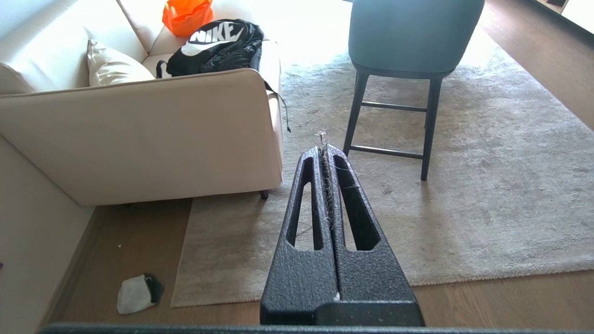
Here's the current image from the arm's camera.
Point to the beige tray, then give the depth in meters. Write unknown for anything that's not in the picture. unknown
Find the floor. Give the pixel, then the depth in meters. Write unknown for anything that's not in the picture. x=115, y=232, 1.31 m
